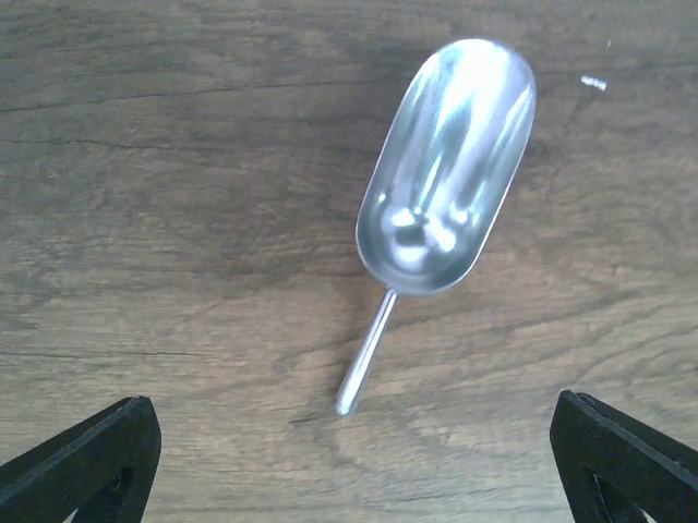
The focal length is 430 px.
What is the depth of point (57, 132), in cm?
24.6
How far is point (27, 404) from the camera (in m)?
0.22
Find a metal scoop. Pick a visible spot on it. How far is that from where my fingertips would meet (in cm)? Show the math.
Where the fingertips would meet: pixel (356, 420), depth ≈ 9.5 cm
Metal scoop: pixel (456, 141), depth ≈ 18.2 cm
Forward = object depth − fingertip depth = 18.2 − 9.5 = 8.7 cm
Right of the fingertips ≈ 4.3 cm
Down from the fingertips ≈ -8.8 cm
Distance = √(forward² + right² + down²) = √(8.7² + 4.3² + (-8.8)²) = 13.1 cm
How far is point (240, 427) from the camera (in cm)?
21.3
